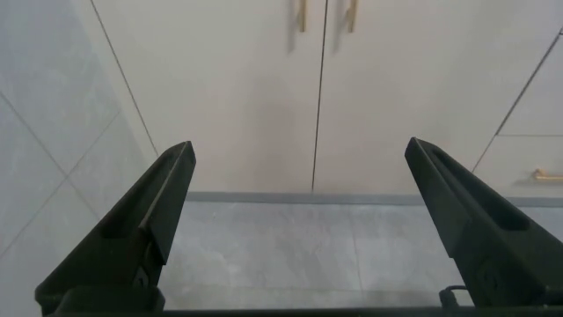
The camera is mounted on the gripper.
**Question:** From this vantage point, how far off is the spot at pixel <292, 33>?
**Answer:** 47.8 centimeters

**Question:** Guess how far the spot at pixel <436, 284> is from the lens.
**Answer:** 67.7 centimeters

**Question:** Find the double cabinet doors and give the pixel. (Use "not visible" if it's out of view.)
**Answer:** <321, 88>

